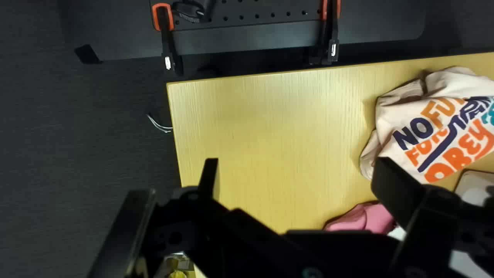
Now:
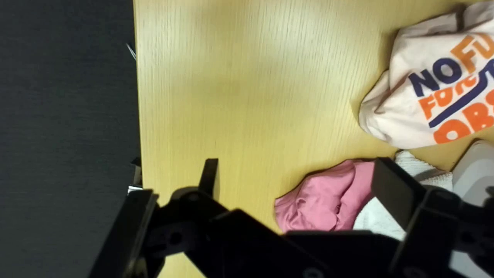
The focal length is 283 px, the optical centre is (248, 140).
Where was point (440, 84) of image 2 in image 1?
[418, 139]
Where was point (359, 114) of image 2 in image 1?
[360, 167]
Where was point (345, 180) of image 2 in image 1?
[360, 223]
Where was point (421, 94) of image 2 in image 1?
[405, 148]
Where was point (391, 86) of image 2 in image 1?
[381, 142]
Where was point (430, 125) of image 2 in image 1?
[419, 170]
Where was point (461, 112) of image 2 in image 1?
[442, 156]
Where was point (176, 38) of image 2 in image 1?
[205, 134]
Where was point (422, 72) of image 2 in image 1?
[403, 129]
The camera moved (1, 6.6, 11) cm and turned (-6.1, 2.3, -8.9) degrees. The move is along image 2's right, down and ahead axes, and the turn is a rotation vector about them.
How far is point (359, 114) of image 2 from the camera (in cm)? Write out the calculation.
Match in image 1: (360, 167)
Lens distortion: small
With the camera's turn undone = (360, 167) rotated by (6.1, -2.3, 8.9) degrees = (343, 152)
Disparity in y = 152 − 114 = 38 px
Pixels from centre = 152 − 140 = 12 px
Depth = (focal length × move down − pixels from centre × move ahead) ÷ disparity = (283 × 6.6 − 12 × 11) ÷ 38 = (1867.8 − 132) ÷ 38 = 1735.8 ÷ 38 = 45.7 cm
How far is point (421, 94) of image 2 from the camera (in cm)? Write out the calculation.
Match in image 1: (405, 148)
Lens distortion: small
With the camera's turn undone = (405, 148) rotated by (6.1, -2.3, 8.9) degrees = (389, 141)
Disparity in y = 141 − 94 = 47 px
Pixels from centre = 141 − 140 = 1 px
Depth = (focal length × move down − pixels from centre × move ahead) ÷ disparity = (283 × 6.6 − 1 × 11) ÷ 47 = (1867.8 − 11) ÷ 47 = 1856.8 ÷ 47 = 39.5 cm
